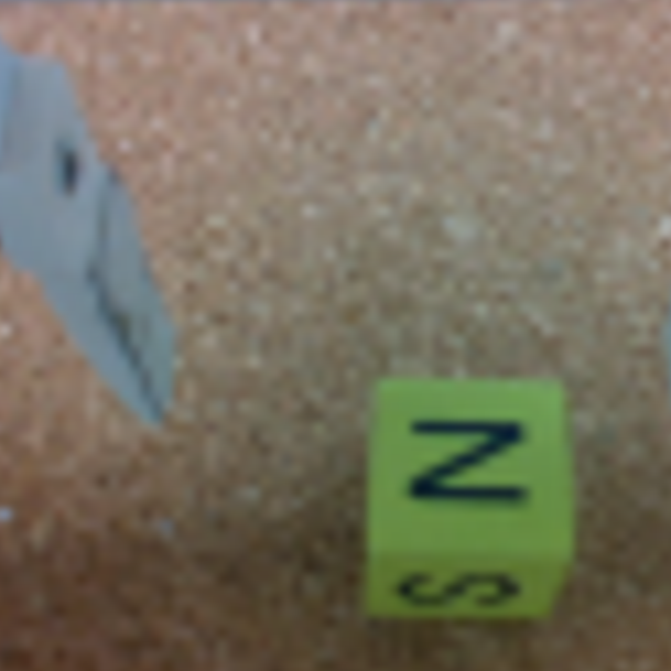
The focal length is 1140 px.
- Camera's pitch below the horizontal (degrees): 57
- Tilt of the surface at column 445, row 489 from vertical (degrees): 87
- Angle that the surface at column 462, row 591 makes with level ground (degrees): 89
